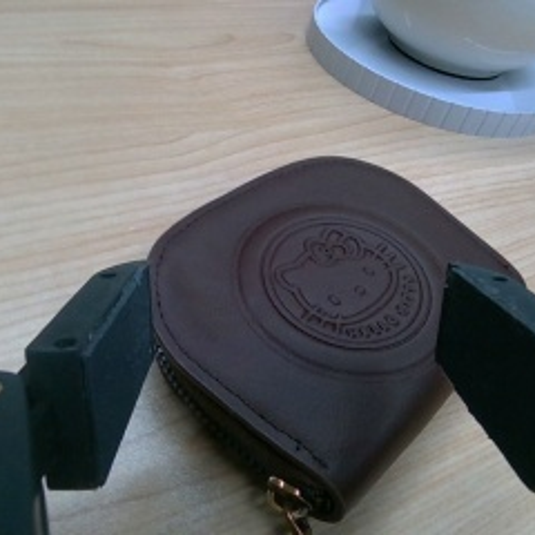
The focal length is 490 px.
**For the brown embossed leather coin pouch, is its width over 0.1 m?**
No.

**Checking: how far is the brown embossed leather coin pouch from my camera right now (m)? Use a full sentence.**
In camera coordinates, the brown embossed leather coin pouch has a depth of 0.14 m.

